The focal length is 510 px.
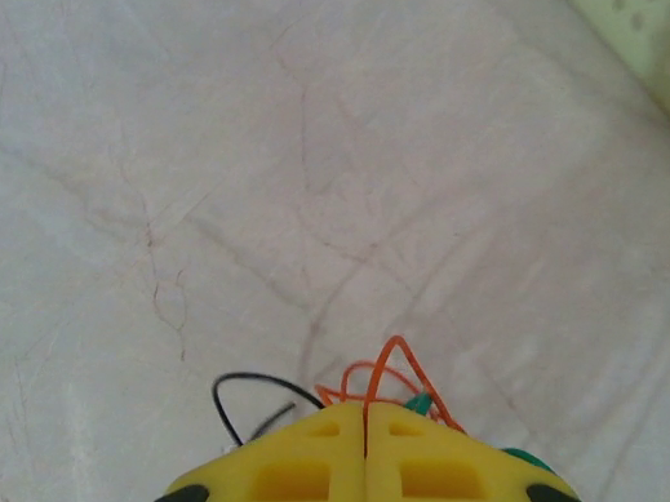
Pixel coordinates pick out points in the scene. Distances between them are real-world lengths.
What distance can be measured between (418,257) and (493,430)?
0.067 metres

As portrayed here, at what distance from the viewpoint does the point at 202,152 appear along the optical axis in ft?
0.740

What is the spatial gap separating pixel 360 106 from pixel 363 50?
38 mm

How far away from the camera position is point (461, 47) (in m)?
0.251

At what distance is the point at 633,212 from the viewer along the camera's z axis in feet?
0.659

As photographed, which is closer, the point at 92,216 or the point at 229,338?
the point at 229,338

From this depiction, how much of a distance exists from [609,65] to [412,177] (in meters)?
0.122

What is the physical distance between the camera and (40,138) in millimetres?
234

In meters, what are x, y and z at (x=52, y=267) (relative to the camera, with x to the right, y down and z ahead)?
(-0.110, 0.006, 0.201)

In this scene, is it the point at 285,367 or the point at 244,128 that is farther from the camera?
the point at 244,128

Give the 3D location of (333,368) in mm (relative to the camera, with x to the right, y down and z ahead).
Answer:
(0, 41, 177)

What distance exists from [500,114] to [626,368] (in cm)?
12.1

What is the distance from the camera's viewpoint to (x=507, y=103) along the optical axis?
23.2 centimetres

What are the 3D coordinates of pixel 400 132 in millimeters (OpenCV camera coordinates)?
(30, -54, 226)

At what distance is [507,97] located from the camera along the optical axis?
23.4 centimetres

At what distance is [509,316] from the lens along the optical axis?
0.183 meters

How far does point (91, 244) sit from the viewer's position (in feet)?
0.675

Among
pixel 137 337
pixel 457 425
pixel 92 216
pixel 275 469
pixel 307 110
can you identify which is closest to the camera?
pixel 275 469

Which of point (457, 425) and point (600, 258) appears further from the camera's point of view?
point (600, 258)

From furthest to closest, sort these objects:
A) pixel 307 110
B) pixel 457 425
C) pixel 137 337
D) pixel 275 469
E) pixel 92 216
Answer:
pixel 307 110 → pixel 92 216 → pixel 137 337 → pixel 457 425 → pixel 275 469

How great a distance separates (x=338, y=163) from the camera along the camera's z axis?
0.220 meters

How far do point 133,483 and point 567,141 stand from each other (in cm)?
21.5
